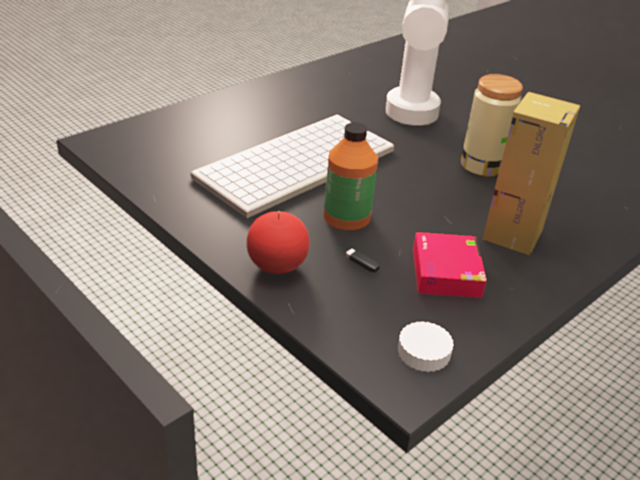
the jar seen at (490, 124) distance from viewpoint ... 105.5 cm
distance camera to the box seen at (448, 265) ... 88.3 cm
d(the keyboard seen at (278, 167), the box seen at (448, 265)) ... 31.7 cm
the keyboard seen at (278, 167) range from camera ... 106.5 cm
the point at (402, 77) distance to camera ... 122.0 cm
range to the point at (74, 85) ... 314.3 cm
